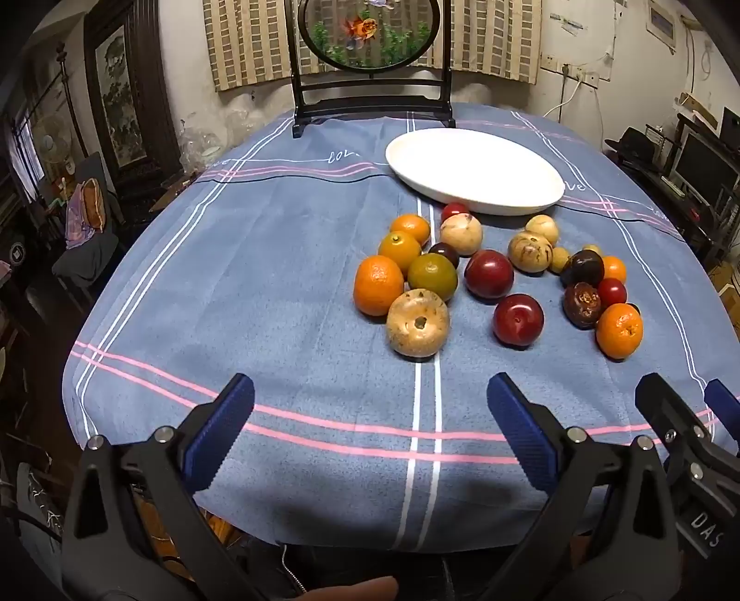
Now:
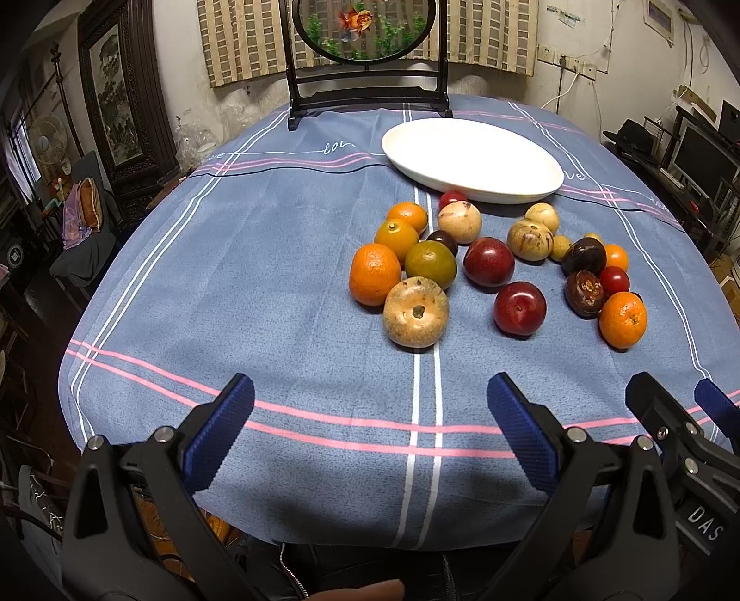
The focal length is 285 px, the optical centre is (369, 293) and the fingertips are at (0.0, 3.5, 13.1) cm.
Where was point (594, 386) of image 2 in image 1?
[589, 395]
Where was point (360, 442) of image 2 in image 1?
[363, 447]
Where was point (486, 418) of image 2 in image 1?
[484, 426]
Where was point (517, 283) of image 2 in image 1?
[516, 295]
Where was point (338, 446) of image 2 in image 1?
[342, 451]
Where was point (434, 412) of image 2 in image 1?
[434, 419]
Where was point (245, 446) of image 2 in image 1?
[251, 450]
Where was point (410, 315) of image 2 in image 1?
[412, 326]
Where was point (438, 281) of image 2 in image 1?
[440, 293]
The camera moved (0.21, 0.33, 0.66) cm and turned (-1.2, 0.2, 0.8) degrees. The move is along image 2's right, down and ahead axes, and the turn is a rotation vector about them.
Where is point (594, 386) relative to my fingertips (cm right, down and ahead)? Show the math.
Same point in image 1: (589, 395)
Lens distortion: too large to triangulate
Depth by eye ≈ 14.3 cm
Right of the camera ≈ 15.5 cm
Down from the camera ≈ 6.4 cm
Offset = (right, down, depth) − fingertips = (15.5, 6.4, 14.3) − (0.0, 3.5, 13.1) = (15.5, 2.9, 1.2) cm
Would the fingertips close on that exact spot? no
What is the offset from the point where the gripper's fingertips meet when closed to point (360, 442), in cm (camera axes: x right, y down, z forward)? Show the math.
Same point in image 1: (363, 447)
Lens distortion: too large to triangulate
Depth by eye ≈ 13.8 cm
Right of the camera ≈ -0.5 cm
Down from the camera ≈ 8.0 cm
Offset = (right, down, depth) − fingertips = (-0.5, 8.0, 13.8) − (0.0, 3.5, 13.1) = (-0.5, 4.5, 0.7) cm
Would the fingertips close on that exact spot? no
